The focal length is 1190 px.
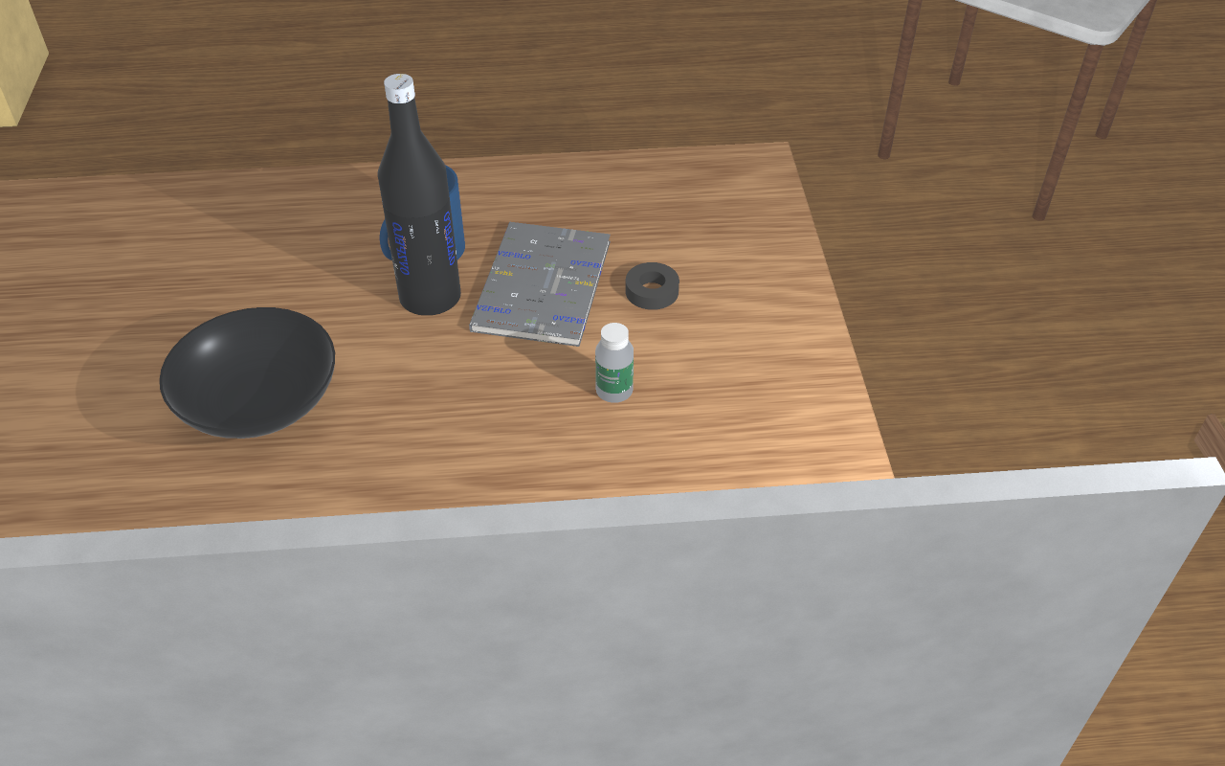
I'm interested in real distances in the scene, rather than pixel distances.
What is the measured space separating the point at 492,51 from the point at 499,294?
1.81 m

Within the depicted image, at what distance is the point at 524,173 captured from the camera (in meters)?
1.63

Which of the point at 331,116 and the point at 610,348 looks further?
the point at 331,116

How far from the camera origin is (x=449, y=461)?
4.219 feet

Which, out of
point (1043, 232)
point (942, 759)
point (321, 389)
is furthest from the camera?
point (1043, 232)

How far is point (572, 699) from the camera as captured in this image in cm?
77.8

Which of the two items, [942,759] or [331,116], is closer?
[942,759]

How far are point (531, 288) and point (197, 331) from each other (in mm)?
390

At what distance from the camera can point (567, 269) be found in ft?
4.86

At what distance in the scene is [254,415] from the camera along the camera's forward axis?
132.5 cm

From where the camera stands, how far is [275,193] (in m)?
1.60

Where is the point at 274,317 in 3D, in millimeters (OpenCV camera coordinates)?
(-390, -76, 1377)

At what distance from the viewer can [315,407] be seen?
4.393ft

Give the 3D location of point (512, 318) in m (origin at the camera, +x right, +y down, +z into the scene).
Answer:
(-0.119, -0.077, 1.420)

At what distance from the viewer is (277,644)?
701 mm

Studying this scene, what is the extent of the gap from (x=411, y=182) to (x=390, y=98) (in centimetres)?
9.6

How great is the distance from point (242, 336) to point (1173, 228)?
81.77 inches
